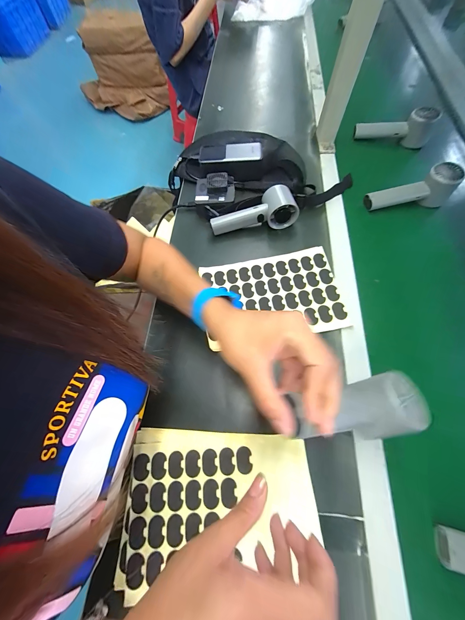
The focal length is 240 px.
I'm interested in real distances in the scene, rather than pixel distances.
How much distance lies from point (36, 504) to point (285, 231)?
46.9 cm

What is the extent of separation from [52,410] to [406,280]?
0.724 metres

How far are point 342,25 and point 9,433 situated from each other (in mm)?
1406

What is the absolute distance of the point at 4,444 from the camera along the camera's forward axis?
0.472 feet

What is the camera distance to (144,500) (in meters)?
0.295

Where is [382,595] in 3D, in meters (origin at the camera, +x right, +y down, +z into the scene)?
(0.153, 0.289, 0.250)

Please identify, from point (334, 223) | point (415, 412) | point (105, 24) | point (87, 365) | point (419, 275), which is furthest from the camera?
point (105, 24)

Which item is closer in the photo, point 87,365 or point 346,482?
point 87,365

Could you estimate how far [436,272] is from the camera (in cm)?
54.8

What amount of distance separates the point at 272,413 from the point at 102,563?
0.411 meters

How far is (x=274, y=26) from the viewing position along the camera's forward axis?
2.719 feet

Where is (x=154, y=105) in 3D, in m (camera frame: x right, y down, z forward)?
(-0.631, -1.654, 1.870)

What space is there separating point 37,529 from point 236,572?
12.8cm

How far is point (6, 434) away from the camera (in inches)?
5.72

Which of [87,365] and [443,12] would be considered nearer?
[87,365]

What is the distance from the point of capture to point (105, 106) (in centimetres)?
196.5

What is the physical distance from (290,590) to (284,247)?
1.380 ft

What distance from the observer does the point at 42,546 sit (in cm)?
14.6

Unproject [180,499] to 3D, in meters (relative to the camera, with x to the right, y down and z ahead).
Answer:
(-0.063, 0.229, 0.292)

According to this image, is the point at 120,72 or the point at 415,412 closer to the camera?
the point at 415,412

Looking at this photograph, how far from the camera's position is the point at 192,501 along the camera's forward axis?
0.289m

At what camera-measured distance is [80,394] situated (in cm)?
18.3

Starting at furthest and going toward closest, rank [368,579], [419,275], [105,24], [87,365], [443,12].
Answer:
[105,24]
[443,12]
[419,275]
[368,579]
[87,365]
